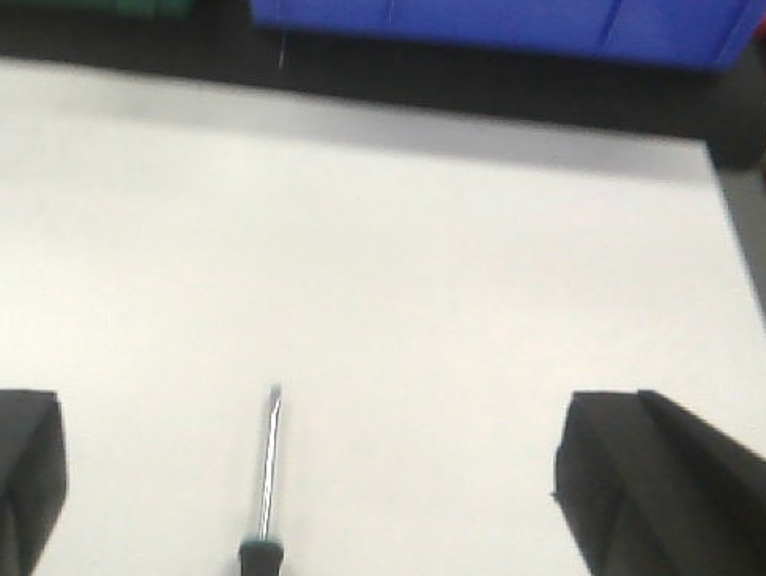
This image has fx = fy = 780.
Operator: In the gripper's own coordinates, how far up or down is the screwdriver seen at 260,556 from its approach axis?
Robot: You'd move 24.0 cm down.
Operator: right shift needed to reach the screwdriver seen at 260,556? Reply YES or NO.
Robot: NO
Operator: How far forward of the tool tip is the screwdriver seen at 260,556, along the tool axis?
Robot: Close to 22.9 cm.
